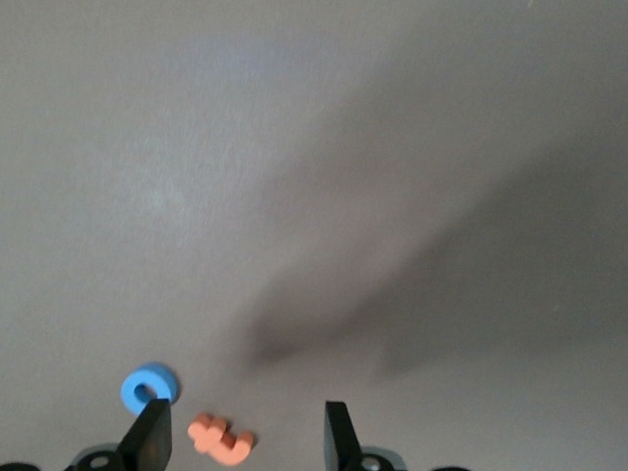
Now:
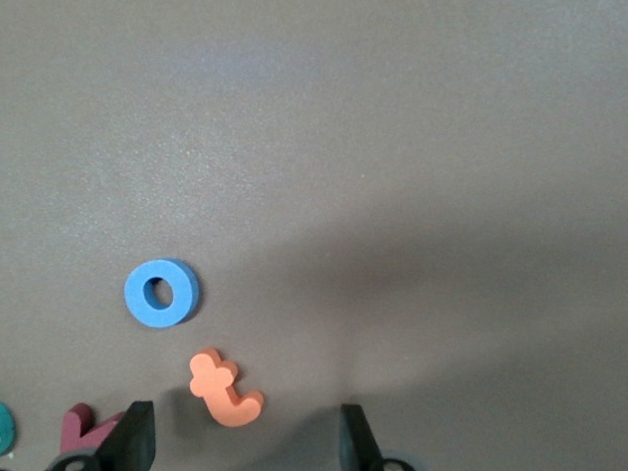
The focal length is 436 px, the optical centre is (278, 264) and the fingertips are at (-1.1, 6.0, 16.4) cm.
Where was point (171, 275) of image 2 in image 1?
[152, 380]
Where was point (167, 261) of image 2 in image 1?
[147, 370]
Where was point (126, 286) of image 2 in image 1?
[123, 397]
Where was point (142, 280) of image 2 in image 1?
[131, 388]
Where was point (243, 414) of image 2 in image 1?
[239, 454]
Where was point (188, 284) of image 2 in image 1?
[164, 383]
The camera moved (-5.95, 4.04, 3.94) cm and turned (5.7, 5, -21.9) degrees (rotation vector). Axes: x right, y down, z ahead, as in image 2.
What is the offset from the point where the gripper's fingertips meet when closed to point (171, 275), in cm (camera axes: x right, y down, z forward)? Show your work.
Match in image 1: (152, 380)
Lens distortion: small
With the camera's turn undone = (152, 380) rotated by (-5.7, -5, 21.9) degrees = (61, 365)
Disparity in x = 61 - 171 = -110 px
Pixels from centre = 61 - 278 = -217 px
Depth = (focal length * move right - pixels from centre * move ahead) / disparity = (436 * (-5.95) - (-217) * 3.94) / (-110) = (-2594.2 - (-854.98)) / (-110) = -1739.22 / (-110) = 15.8 cm
Right of the camera = (x - centre x) * depth / focal length = (171 - 278) * 15.8 / 436 = -3.9 cm
Down from the camera = (y - centre y) * depth / focal length = (275 - 264) * 15.8 / 436 = 0.4 cm
Offset = (right, down, depth) - fingertips = (-3.9, 0.4, 15.8) - (-1.1, 6.0, 16.4) = (-2.8, -5.6, -0.6) cm
Between the fingers? no
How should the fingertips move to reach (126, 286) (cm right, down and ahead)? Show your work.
Match in image 1: (123, 397)
Lens distortion: small
With the camera's turn undone = (123, 397) rotated by (-5.7, -5, 21.9) degrees = (24, 371)
Disparity in x = 24 - 126 = -102 px
Pixels from centre = 24 - 278 = -254 px
Depth = (focal length * move right - pixels from centre * move ahead) / disparity = (436 * (-5.95) - (-254) * 3.94) / (-102) = (-2594.2 - (-1000.76)) / (-102) = -1593.44 / (-102) = 15.6 cm
Right of the camera = (x - centre x) * depth / focal length = (126 - 278) * 15.6 / 436 = -5.4 cm
Down from the camera = (y - centre y) * depth / focal length = (286 - 264) * 15.6 / 436 = 0.8 cm
Offset = (right, down, depth) - fingertips = (-5.4, 0.8, 15.6) - (-1.1, 6.0, 16.4) = (-4.3, -5.2, -0.8) cm
Between the fingers? no
